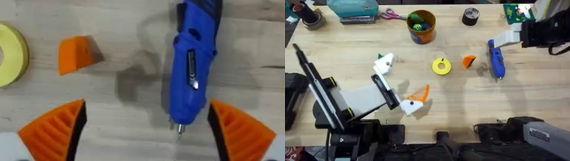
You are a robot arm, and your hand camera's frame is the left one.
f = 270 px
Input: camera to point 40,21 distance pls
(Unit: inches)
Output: 14.6
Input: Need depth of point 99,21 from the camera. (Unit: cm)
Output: 36.9
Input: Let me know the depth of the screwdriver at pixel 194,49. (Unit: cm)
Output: 32.8
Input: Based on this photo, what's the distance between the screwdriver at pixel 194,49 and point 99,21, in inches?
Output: 5.3
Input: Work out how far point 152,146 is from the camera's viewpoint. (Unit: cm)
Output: 39.5
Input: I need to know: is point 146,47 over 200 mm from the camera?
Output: yes
